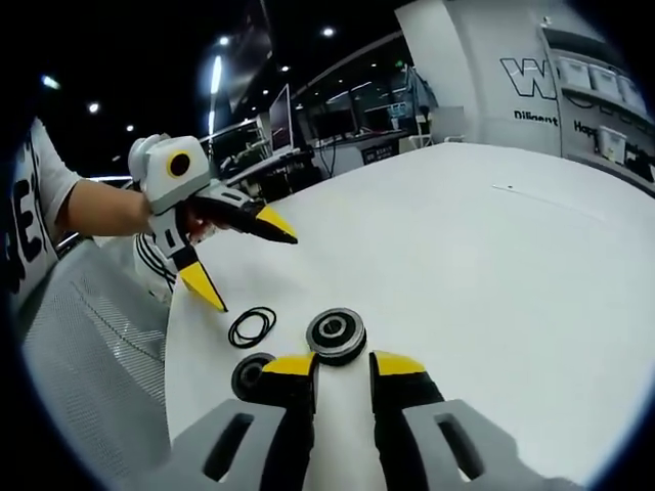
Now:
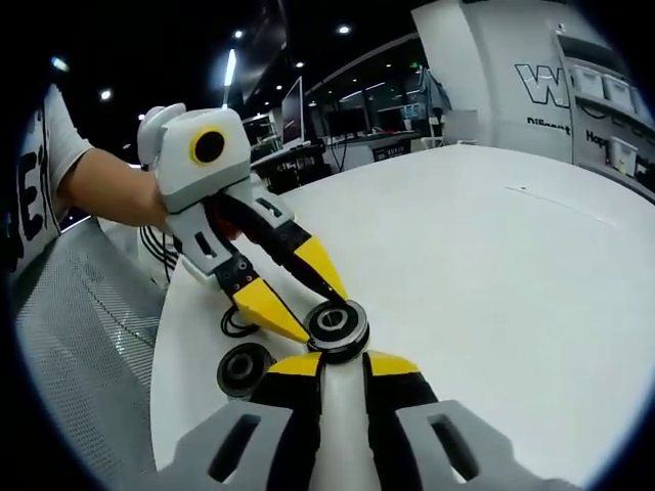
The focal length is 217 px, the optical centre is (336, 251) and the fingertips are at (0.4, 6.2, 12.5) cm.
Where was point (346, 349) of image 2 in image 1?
[346, 354]
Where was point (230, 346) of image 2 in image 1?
[241, 356]
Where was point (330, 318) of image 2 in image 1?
[330, 326]
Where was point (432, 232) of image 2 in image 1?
[421, 237]
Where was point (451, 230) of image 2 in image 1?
[440, 234]
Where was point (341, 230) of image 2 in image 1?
[333, 238]
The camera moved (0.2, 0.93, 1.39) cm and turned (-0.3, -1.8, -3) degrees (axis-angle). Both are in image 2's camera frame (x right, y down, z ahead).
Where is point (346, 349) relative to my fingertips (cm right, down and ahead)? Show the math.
Same point in image 1: (346, 354)
Lens distortion: small
Without the rotation = (346, 354) rotated by (0.3, 1.8, 3) degrees = (347, 353)
Parallax in y = 353 − 349 = 4 px, too small to triangulate
Estimated depth ≈ 11.6 cm
Right of the camera ≈ 0.6 cm
Down from the camera ≈ 5.7 cm
Offset = (right, down, depth) − fingertips = (0.6, 5.7, 11.6) − (0.4, 6.2, 12.5) = (0.2, -0.5, -0.9) cm
Is that point where the fingertips would close? yes
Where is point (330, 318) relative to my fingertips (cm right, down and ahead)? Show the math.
Same point in image 1: (330, 326)
Lens distortion: small
Without the rotation = (330, 326) rotated by (0.3, 1.8, 3) degrees = (333, 324)
Parallax in y = 324 − 318 = 6 px, too small to triangulate
Estimated depth ≈ 13.0 cm
Right of the camera ≈ -0.4 cm
Down from the camera ≈ 4.2 cm
Offset = (right, down, depth) − fingertips = (-0.4, 4.2, 13.0) − (0.4, 6.2, 12.5) = (-0.8, -2.0, 0.5) cm
Is that point where the fingertips would close? no
